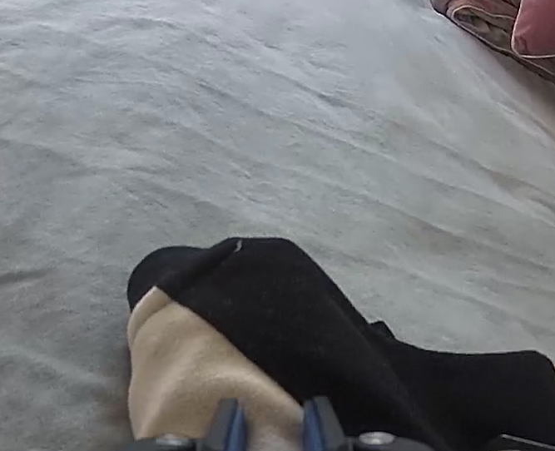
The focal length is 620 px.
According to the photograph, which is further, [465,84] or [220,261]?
[465,84]

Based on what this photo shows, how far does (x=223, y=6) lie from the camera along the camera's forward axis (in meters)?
0.506

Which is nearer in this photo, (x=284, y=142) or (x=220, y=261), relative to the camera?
(x=220, y=261)

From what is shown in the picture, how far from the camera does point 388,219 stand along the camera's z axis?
1.243 ft

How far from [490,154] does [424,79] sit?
11.1 centimetres

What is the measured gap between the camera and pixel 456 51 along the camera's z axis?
0.761m

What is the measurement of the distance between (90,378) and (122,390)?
1.2cm

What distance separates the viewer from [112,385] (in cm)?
20.3

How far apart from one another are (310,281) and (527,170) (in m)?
0.436

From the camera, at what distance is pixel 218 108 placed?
1.240 feet

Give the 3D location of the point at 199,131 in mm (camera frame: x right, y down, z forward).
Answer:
(-44, -53, 348)

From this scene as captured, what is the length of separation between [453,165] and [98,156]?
11.84 inches

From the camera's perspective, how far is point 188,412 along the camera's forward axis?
0.164 metres

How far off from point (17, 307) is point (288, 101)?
0.272 m

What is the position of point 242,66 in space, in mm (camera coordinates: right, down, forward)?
(-25, -115, 438)

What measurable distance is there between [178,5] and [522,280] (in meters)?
0.329

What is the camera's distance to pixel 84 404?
0.192 meters

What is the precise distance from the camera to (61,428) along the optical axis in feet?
0.598

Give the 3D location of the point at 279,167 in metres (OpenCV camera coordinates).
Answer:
(0.001, -0.034, 0.363)

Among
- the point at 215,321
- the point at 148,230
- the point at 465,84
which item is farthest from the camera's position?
the point at 465,84

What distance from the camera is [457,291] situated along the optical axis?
1.181 ft

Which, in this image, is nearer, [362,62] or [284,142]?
[284,142]

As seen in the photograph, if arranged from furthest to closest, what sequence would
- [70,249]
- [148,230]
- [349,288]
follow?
1. [349,288]
2. [148,230]
3. [70,249]
